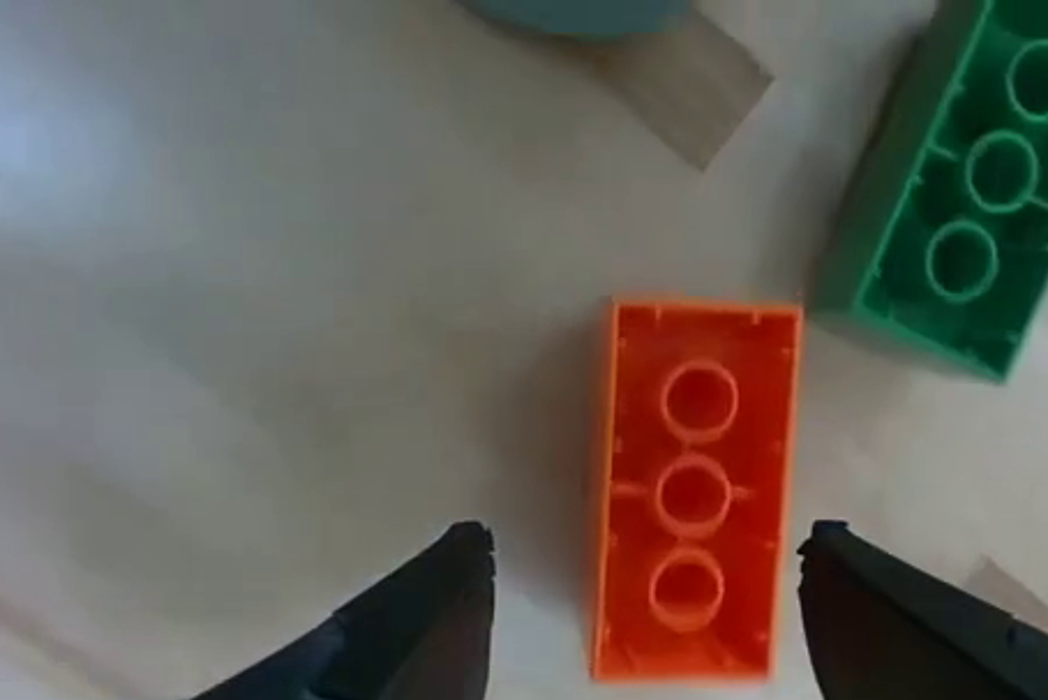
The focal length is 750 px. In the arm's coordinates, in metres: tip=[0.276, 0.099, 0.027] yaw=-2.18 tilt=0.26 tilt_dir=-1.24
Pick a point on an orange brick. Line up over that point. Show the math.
Orange brick: pixel (695, 488)
Where the gripper would land: (628, 524)
Offset right in the picture ≈ 0.012 m
Offset up in the picture ≈ 0.006 m
Picture right, in the arm's axes = (cos(yaw), sin(yaw)) = (cos(-2.18), sin(-2.18)) = (-0.572, -0.820)
Picture up, in the arm's axes = (-sin(yaw), cos(yaw)) = (0.820, -0.572)
Move = offset right × picture right + offset up × picture up = 0.012 × (-0.572, -0.820) + 0.006 × (0.820, -0.572) = (-0.002, -0.013) m
Target = tip + move = (0.276, 0.099) + (-0.002, -0.013) = (0.274, 0.086) m
Length of the move = √((-0.002)² + (-0.013)²) = 0.013 m
Lined up already (within 0.02 m)? 0.013 < 0.02, so yes
